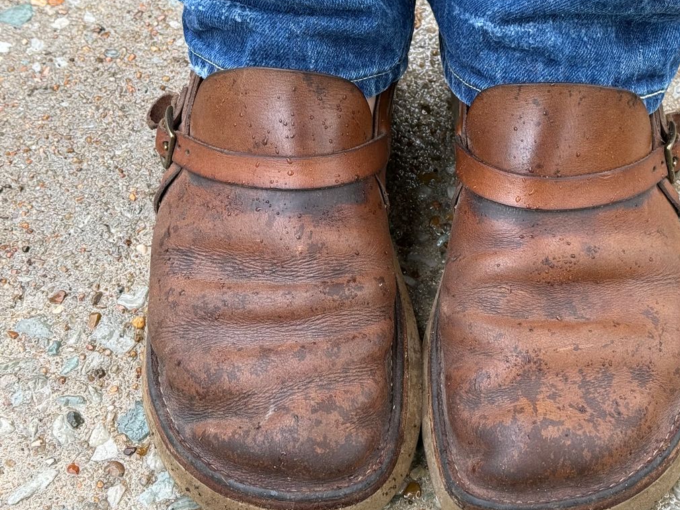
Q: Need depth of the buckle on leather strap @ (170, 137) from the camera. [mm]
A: Its depth is about 556 mm.
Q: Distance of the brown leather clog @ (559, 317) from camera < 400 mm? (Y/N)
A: N
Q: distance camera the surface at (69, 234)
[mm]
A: Maybe 633 mm.
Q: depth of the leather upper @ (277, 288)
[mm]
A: Depth: 516 mm.
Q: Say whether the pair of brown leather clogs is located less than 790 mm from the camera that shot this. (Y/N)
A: Y
